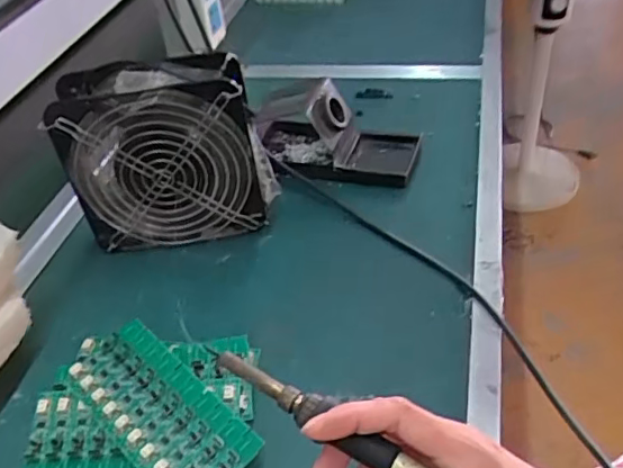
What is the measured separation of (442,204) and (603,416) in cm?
111.4

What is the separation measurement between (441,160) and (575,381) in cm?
102.4

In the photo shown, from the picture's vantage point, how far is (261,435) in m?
0.387

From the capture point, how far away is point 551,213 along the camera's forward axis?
5.521 ft

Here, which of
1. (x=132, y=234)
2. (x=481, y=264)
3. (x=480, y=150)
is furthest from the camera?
(x=480, y=150)

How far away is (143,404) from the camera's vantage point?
16.06 inches

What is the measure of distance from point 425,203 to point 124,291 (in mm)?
275

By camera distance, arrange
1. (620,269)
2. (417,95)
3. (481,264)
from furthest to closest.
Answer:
(620,269) > (417,95) > (481,264)

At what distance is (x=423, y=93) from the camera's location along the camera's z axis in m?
0.737

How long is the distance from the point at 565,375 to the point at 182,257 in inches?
44.68

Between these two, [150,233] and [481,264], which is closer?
[481,264]

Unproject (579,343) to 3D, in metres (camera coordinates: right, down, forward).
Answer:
(0.616, 0.252, 1.443)

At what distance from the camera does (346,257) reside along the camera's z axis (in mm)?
545

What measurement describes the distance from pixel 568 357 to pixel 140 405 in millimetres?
1228

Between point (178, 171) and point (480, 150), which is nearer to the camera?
point (178, 171)

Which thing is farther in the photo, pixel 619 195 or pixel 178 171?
pixel 619 195

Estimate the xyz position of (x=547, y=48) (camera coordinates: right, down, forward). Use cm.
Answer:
(65.4, -51.4, 174.5)

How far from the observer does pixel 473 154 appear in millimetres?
622

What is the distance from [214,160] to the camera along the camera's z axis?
506 mm

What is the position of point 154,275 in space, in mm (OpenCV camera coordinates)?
(-133, 35, 532)

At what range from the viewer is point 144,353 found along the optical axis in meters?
0.431

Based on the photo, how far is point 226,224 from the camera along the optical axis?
549 millimetres

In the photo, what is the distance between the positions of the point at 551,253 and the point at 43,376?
4.613ft
